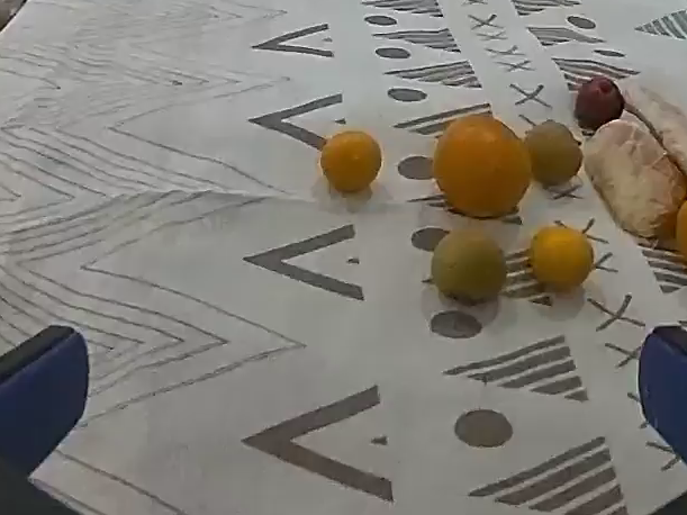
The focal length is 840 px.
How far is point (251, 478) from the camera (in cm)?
23.2
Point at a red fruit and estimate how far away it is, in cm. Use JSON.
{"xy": [597, 101], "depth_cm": 40.6}
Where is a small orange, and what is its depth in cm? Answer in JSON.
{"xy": [478, 157], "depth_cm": 33.3}
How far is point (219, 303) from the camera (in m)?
0.290
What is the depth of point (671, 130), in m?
0.376
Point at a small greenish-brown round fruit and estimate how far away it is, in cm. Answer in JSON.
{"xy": [466, 264], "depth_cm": 30.0}
